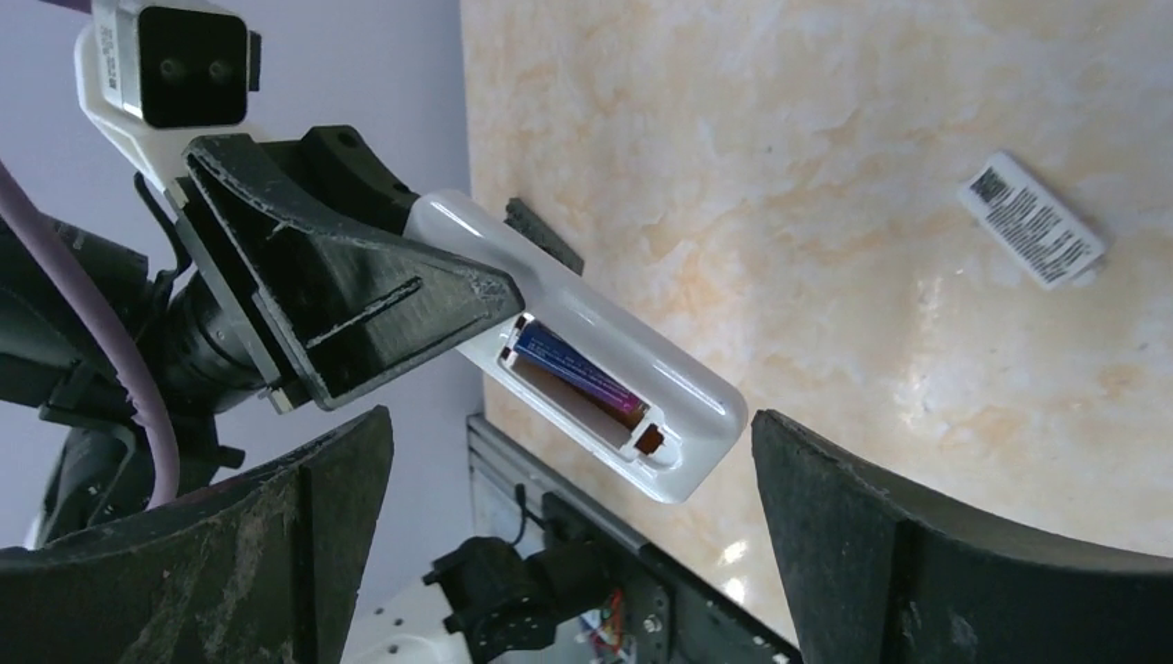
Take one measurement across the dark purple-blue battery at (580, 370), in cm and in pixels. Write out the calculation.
True size ~ 4.5 cm
Endpoints: (520, 333), (638, 407)
Size in the image = sqrt((638 - 520)**2 + (407 - 333)**2) = 139 px
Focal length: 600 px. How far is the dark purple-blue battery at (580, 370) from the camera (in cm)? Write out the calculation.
Depth = focal length * true size / size in the image = 600 * 4.5 / 139 = 19.4 cm
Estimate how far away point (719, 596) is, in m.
0.43
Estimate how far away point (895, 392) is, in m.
0.29
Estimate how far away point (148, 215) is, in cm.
55.7
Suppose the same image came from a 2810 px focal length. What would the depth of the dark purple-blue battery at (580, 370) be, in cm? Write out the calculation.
Depth = focal length * true size / size in the image = 2810 * 4.5 / 139 = 91.0 cm
